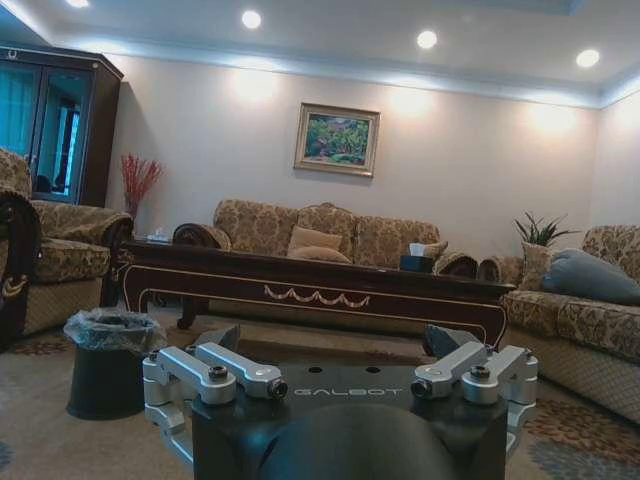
the spot at [50, 225] camera depth (meters):
2.34
depth of the spot at [56, 30] (meters):
3.94
the spot at [563, 267] camera depth (meters):
2.23
the spot at [491, 105] camera range (meters):
3.99
the spot at [529, 171] camera range (meters):
3.96
the spot at [491, 105] to the spot at [50, 225] dist (meters):
4.00
depth at the spot at [287, 37] (meters):
3.76
